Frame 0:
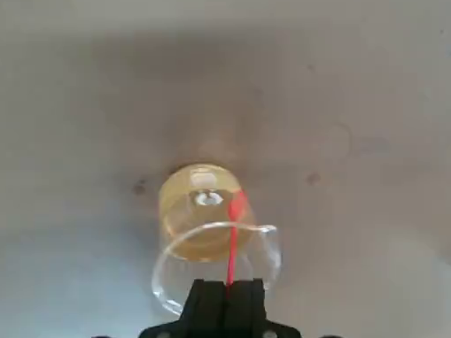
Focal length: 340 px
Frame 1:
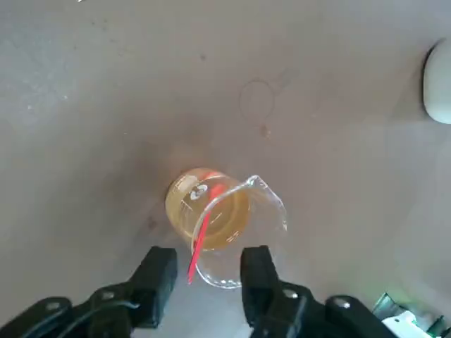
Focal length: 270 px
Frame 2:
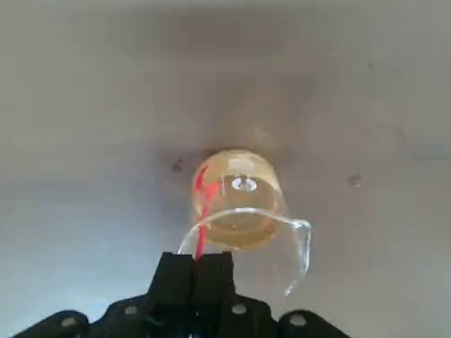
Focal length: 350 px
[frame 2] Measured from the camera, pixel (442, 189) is 30.2 cm away.
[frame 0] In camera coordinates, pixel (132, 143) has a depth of 26.0 cm.
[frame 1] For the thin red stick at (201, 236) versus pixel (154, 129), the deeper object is pixel (154, 129).
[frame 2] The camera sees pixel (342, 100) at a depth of 25.8 cm.
